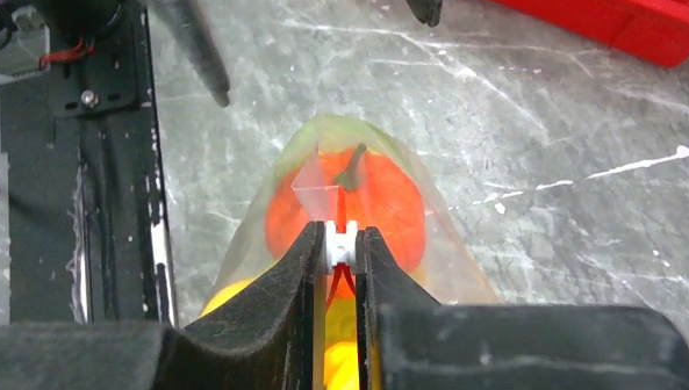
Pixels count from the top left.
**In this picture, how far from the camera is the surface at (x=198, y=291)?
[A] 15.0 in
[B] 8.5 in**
A

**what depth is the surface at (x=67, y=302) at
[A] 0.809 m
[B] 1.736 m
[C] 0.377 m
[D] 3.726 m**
C

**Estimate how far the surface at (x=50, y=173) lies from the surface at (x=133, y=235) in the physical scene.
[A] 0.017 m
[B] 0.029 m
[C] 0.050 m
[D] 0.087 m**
D

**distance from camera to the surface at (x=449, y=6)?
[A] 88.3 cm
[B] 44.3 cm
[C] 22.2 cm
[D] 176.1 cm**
B

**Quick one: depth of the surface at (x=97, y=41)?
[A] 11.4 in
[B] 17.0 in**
B

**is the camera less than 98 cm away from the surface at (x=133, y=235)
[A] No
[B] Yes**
B

